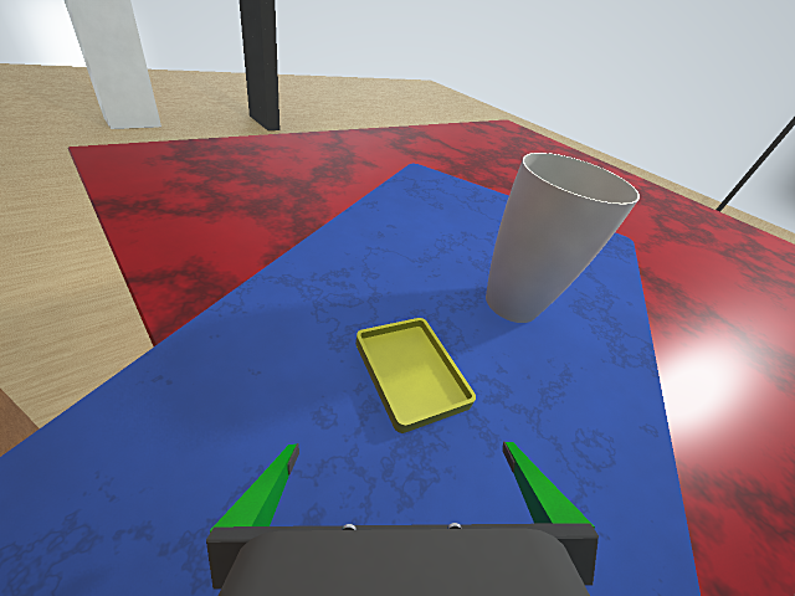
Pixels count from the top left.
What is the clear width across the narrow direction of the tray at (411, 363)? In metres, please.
0.059 m
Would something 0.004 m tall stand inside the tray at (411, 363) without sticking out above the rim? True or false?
True
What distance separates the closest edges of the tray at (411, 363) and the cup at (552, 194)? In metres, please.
0.079 m
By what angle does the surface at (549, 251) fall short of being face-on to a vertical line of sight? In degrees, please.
84°
